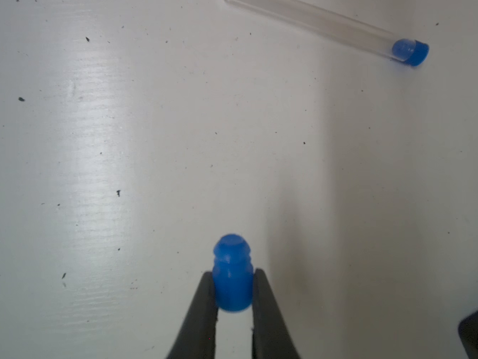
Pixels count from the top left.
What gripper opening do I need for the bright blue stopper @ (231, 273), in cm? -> approximately 1.5 centimeters
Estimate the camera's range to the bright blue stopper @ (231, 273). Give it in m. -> approximately 0.086 meters
